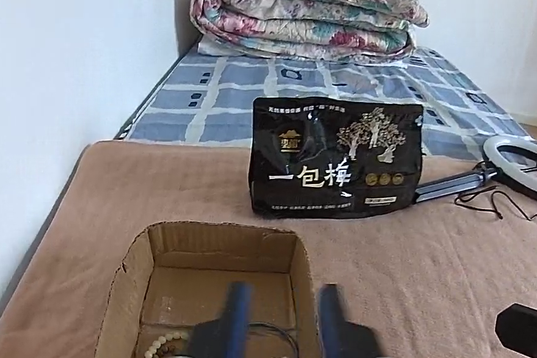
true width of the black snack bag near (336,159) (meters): 0.16
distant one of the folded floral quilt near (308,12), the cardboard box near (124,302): folded floral quilt
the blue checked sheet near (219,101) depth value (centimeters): 83
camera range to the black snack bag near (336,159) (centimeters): 49
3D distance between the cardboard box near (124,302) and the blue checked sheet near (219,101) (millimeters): 601
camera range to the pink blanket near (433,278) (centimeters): 43
